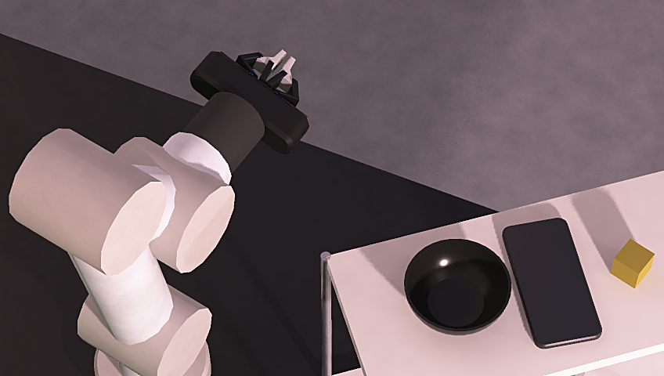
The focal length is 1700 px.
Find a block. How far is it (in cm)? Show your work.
Location: (632, 263)
Endpoints: (621, 280), (642, 247)
Size in pixels = sqrt((642 - 621)^2 + (280 - 247)^2) = 39 px
Actual size ≈ 4.1 cm
Distance from the camera = focal length * actual size / size in pixels = 1700 * 4.1 / 39 = 178.7 cm
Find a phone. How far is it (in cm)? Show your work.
Location: (551, 283)
Endpoints: (519, 292), (583, 273)
Size in pixels = sqrt((583 - 519)^2 + (292 - 273)^2) = 67 px
Actual size ≈ 7.0 cm
Distance from the camera = focal length * actual size / size in pixels = 1700 * 7.0 / 67 = 177.6 cm
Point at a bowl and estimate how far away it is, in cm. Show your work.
Location: (457, 287)
Endpoints: (404, 287), (510, 287)
Size in pixels = 510 - 404 = 106 px
Actual size ≈ 10.7 cm
Distance from the camera = focal length * actual size / size in pixels = 1700 * 10.7 / 106 = 171.6 cm
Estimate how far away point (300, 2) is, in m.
3.54
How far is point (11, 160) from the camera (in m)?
2.19
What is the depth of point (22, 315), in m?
2.06
